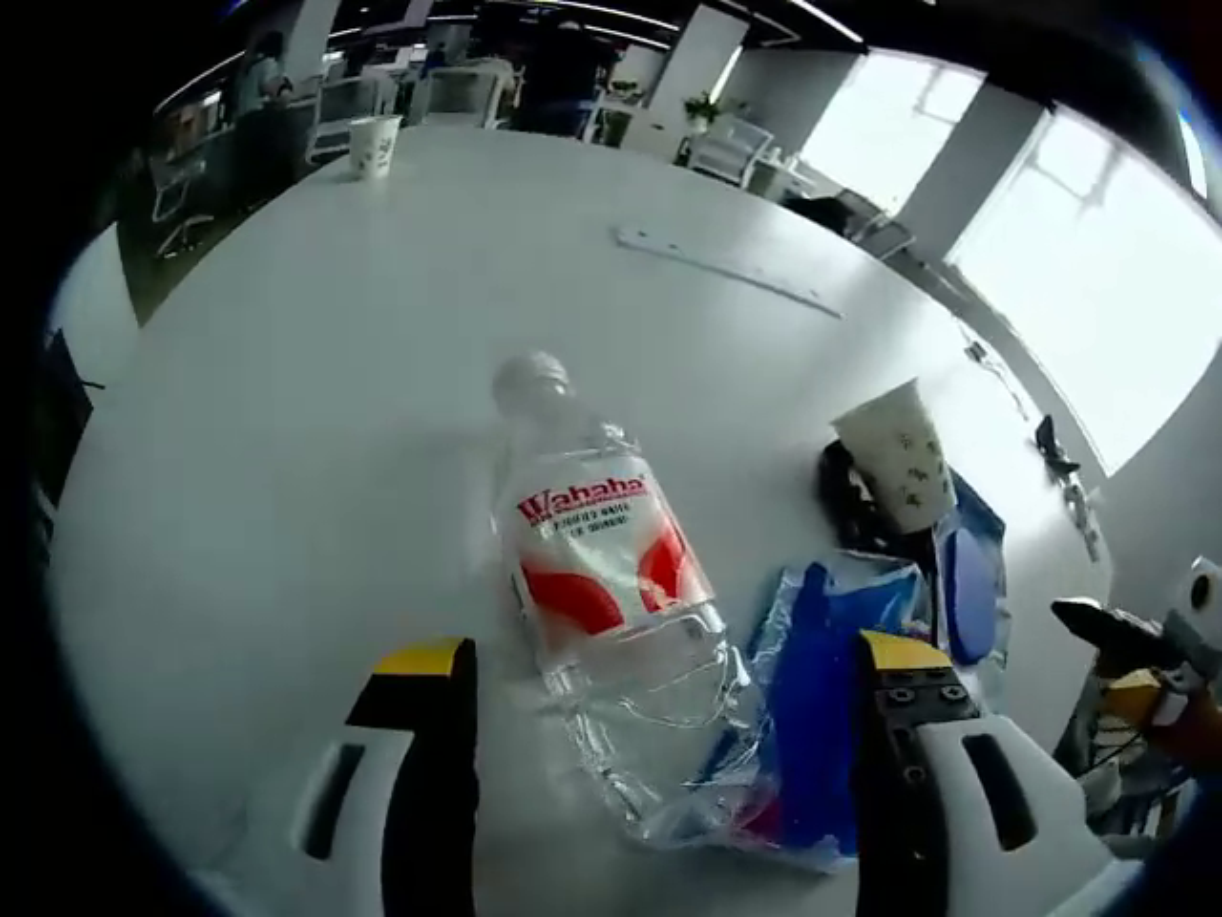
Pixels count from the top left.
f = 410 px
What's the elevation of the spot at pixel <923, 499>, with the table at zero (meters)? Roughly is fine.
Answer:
0.04
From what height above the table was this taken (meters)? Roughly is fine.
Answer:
0.15
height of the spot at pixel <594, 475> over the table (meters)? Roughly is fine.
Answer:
0.05
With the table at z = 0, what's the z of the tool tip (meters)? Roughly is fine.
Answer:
0.02
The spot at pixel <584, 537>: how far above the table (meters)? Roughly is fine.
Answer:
0.05
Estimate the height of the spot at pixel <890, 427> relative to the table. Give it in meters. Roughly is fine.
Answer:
0.06
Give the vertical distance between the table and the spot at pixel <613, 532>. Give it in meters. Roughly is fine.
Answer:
0.06
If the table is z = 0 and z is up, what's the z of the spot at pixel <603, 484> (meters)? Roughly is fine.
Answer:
0.05
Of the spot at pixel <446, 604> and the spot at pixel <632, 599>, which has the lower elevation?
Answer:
spot at pixel <446, 604>
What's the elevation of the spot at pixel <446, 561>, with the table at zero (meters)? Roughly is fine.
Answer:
0.00
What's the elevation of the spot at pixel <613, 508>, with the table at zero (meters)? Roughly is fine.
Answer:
0.05
